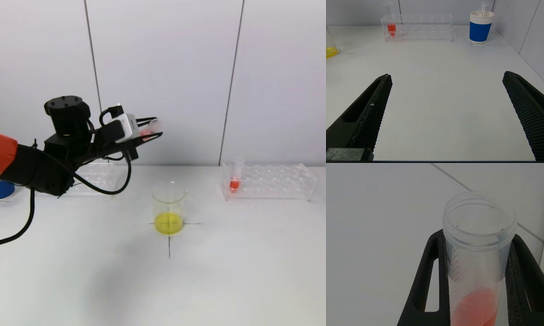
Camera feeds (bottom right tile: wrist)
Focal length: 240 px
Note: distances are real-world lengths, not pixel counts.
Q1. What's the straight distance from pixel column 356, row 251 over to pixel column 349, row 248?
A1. 0.3 inches

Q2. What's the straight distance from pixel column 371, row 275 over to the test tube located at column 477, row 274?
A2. 9.1 inches

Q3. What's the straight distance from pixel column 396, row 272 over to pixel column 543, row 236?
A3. 11.7 inches

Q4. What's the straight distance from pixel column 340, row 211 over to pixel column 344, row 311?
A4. 5.1 inches

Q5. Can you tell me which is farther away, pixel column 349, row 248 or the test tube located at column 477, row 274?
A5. pixel column 349, row 248

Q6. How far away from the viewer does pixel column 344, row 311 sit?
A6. 11.6 inches

